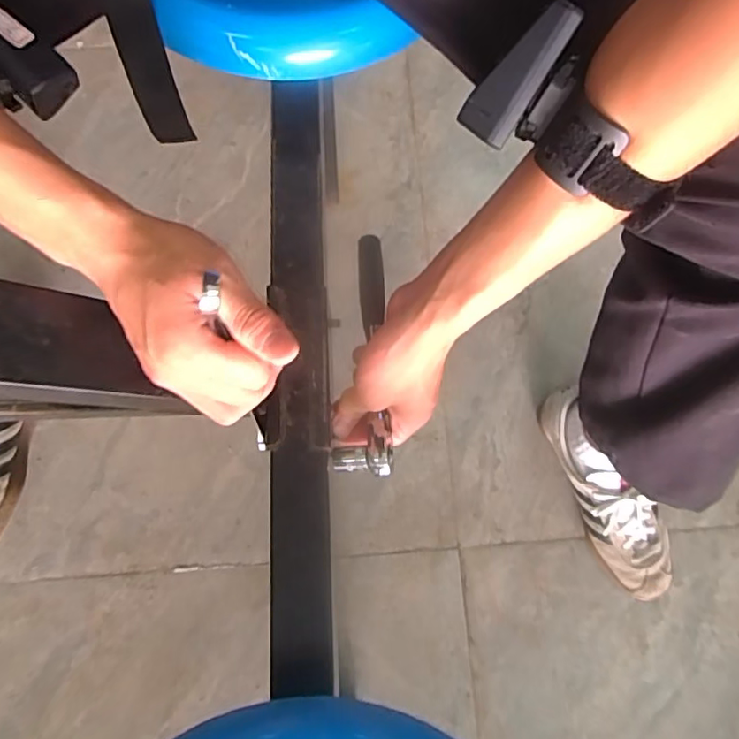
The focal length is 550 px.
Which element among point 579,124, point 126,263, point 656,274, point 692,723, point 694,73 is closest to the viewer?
point 694,73

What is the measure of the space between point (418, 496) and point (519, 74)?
549 mm

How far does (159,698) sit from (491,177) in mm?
824

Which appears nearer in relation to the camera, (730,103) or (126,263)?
(730,103)

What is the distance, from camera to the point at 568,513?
72.0 centimetres

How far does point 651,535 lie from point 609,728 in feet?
0.796

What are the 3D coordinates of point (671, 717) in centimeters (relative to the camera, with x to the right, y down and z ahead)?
(37.1, 42.7, 67.2)

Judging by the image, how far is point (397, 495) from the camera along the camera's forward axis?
0.722 meters

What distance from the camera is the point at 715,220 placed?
282 millimetres

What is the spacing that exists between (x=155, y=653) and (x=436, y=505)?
393 millimetres

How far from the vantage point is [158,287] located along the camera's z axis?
0.272 m

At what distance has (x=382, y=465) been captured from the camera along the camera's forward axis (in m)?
0.389

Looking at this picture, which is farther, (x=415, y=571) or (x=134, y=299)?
(x=415, y=571)

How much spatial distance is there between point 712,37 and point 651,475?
429mm

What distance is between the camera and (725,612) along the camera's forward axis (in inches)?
27.52

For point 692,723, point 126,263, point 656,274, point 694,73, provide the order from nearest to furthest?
point 694,73
point 126,263
point 656,274
point 692,723

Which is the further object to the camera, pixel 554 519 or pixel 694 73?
pixel 554 519

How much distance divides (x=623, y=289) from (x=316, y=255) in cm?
23.1

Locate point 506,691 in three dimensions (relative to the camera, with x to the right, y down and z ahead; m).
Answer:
(0.169, 0.399, 0.676)

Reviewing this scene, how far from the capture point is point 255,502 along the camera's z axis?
0.710 metres

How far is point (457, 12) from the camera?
0.322 m

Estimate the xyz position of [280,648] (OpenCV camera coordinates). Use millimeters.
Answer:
(-56, 177, 347)

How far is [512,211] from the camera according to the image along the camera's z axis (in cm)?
29.4
